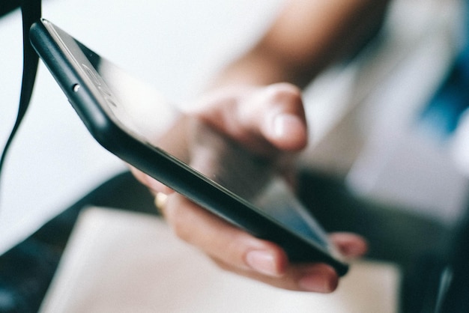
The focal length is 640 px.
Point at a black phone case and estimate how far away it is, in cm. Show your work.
Position in the image: (162, 159)
Edge pixels: (30, 35), (345, 273)
Span in pixels = √((345 - 30)² + (273 - 35)²) = 395 px
True span ≈ 13.7 cm
Distance = focal length × true span / span in pixels = 640 × 13.7 / 395 = 22.2 cm
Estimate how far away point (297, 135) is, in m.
0.305
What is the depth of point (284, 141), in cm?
30.7
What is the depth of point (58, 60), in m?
0.219
